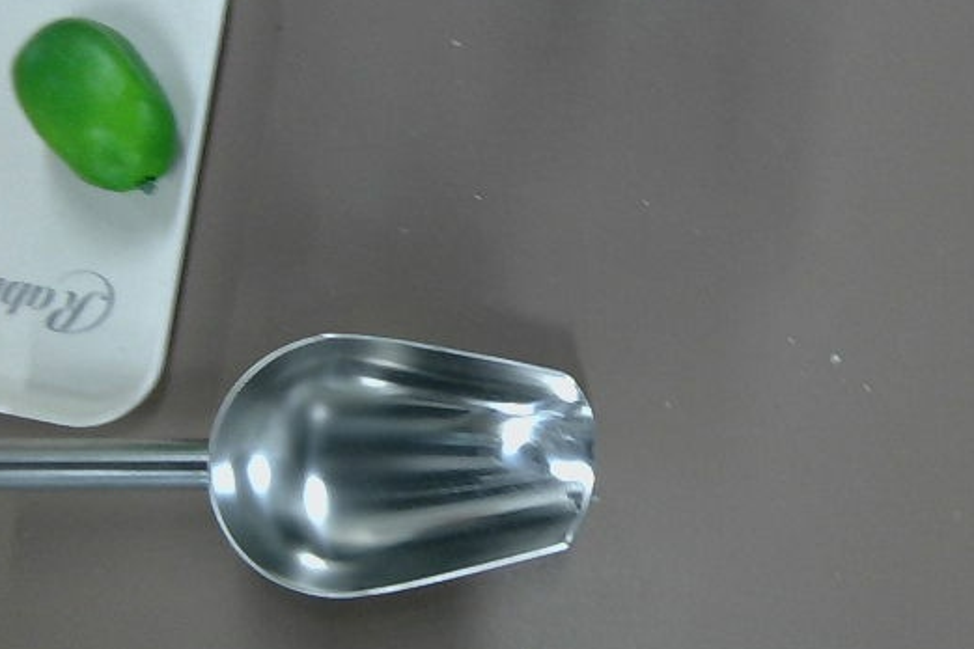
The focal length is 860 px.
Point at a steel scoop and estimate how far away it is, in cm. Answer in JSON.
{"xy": [370, 467], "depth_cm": 34.0}
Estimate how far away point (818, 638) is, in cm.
35.3
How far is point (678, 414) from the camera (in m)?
0.355
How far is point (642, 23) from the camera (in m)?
0.355
